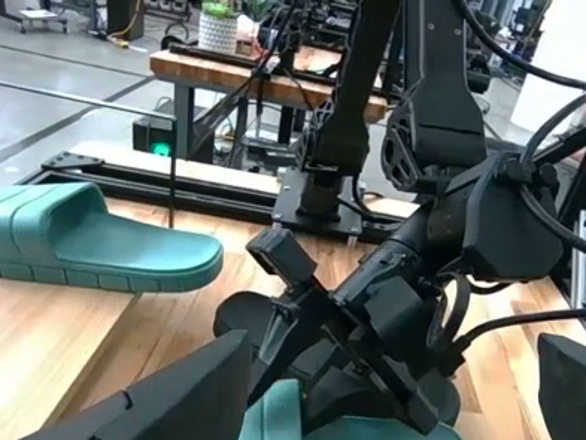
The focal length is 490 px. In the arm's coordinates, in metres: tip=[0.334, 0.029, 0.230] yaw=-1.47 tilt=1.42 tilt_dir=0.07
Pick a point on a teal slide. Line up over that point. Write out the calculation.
Teal slide: pixel (32, 233)
Going straight down, the gripper lands: below the picture
Gap right in the picture ~ -0.251 m
Gap up in the picture ~ 0.264 m
Picture right, in the arm's axes = (cos(yaw), sin(yaw)) = (cos(-1.47), sin(-1.47)) = (0.101, -0.995)
Picture up, in the arm's axes = (-sin(yaw), cos(yaw)) = (0.995, 0.101)
Move = gap right * picture right + gap up * picture up = -0.251 * (0.101, -0.995) + 0.264 * (0.995, 0.101) = (0.237, 0.276) m
Goal = tip + move = (0.334, 0.029) + (0.237, 0.276) = (0.571, 0.305) m
Length of the move = sqrt(0.237**2 + 0.276**2) = 0.364 m
Lined up already (within 0.02 m)? 0.364 >= 0.02, so no
